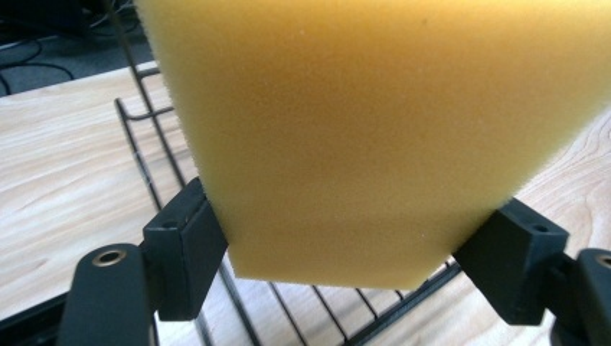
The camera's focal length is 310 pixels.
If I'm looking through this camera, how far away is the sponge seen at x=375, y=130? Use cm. Estimated at 4.5 cm.
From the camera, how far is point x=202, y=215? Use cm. About 6.9 cm.
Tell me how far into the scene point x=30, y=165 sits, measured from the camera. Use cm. It's roughly 22.7 cm from the lens.
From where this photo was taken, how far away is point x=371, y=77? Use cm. It's 3.8 cm away.
